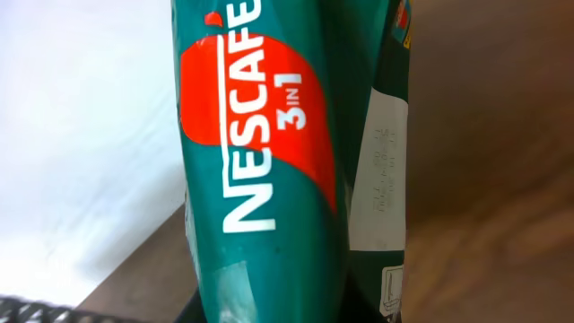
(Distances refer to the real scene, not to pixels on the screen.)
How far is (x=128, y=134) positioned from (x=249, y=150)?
46.7cm

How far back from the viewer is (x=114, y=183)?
527 mm

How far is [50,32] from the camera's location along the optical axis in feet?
1.142

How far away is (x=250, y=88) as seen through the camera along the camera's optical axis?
0.213 ft

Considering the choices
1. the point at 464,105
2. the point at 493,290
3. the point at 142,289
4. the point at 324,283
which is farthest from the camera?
the point at 142,289

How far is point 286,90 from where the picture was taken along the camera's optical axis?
65mm

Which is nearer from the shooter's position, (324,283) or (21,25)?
(324,283)

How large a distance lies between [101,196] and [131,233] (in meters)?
0.137

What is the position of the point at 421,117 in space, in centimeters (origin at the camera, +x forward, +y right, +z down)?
(31.2, 14.7, -4.6)

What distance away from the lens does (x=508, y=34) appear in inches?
11.10

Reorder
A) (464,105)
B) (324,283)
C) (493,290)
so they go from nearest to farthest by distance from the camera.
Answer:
(324,283) < (493,290) < (464,105)

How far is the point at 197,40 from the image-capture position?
6.9cm

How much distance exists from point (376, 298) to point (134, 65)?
0.412 m

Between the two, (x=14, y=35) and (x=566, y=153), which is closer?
(x=566, y=153)

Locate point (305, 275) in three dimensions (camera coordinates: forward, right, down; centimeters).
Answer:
(6.1, 0.4, 2.4)

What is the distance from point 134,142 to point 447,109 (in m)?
0.450

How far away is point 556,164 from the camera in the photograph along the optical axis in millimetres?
218

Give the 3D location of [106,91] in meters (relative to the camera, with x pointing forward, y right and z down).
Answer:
(0.408, -0.252, -0.096)

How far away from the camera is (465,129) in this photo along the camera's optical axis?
274 mm

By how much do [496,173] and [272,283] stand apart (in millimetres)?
257

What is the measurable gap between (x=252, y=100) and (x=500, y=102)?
286mm

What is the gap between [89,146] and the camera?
18.15 inches

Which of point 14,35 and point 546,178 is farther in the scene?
point 14,35
